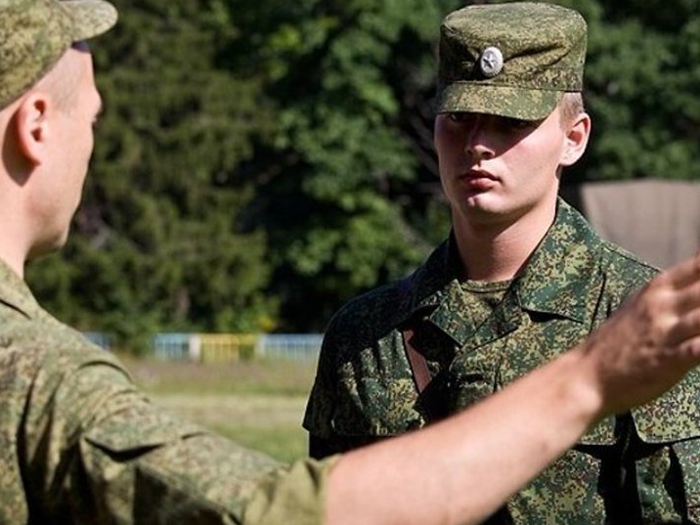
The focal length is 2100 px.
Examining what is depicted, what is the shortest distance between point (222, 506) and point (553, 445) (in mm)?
405

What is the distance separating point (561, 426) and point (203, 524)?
1.46ft

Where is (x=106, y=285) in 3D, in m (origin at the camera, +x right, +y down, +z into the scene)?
(-6.21, 0.60, 53.37)

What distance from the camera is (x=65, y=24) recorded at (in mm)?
2815

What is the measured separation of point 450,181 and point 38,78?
4.64ft

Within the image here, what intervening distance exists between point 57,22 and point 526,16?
5.34ft

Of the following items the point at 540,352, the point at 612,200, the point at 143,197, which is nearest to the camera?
the point at 540,352

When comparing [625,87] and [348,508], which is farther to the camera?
[625,87]

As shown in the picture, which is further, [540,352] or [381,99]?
[381,99]

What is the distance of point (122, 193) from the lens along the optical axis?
54.5 metres

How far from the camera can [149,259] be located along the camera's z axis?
177 feet

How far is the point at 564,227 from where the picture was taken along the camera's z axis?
13.2ft

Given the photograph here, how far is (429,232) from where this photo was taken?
59802 mm

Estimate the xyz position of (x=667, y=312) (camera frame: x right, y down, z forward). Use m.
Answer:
(0.38, 0.06, 2.49)

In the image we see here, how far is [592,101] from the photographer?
58.0 m

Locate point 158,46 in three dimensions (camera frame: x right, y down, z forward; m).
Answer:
(-4.95, -5.60, 54.47)

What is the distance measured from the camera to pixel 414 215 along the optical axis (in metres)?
61.1

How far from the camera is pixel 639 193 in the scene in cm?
3721

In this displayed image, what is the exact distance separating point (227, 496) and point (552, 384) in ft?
1.37

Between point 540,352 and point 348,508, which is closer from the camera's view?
point 348,508

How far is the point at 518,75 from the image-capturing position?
4078 mm

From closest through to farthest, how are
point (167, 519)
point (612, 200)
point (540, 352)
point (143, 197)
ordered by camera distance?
point (167, 519) < point (540, 352) < point (612, 200) < point (143, 197)

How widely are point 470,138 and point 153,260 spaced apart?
5006 cm
